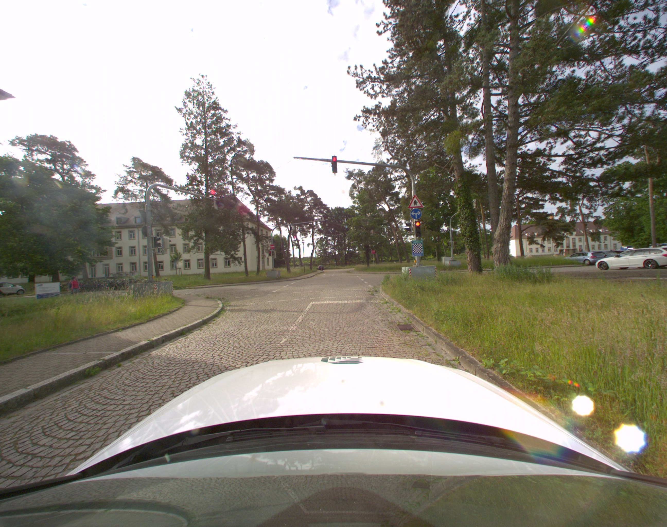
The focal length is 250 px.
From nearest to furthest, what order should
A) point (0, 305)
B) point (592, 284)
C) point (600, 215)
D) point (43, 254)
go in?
point (592, 284), point (0, 305), point (43, 254), point (600, 215)

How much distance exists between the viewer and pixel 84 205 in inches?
985

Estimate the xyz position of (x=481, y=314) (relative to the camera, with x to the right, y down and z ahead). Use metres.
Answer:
(2.94, 1.05, 5.10)

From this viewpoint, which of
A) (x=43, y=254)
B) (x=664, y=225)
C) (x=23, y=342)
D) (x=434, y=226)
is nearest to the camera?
(x=23, y=342)

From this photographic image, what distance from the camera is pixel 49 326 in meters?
6.15

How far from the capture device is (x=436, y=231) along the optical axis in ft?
138

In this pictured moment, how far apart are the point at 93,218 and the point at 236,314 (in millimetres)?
27551

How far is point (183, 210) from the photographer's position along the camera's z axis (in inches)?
1057

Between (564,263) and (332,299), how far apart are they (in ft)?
101

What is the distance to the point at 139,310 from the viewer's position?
26.9ft

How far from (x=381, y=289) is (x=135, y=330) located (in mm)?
9273

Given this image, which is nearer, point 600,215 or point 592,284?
point 592,284

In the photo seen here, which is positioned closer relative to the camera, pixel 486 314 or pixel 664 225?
pixel 486 314

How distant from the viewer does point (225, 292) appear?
58.3ft

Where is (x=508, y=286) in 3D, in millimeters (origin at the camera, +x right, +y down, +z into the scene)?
(6085, 842, 8899)

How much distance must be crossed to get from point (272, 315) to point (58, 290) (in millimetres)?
19190

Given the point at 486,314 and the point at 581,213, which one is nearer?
the point at 486,314

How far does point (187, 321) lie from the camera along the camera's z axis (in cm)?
764

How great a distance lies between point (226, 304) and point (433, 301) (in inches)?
385

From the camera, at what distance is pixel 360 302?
9.70 metres

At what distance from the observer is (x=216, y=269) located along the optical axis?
177ft

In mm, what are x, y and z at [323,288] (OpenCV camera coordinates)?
(-942, 1650, 15969)

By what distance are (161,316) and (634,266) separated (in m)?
28.0
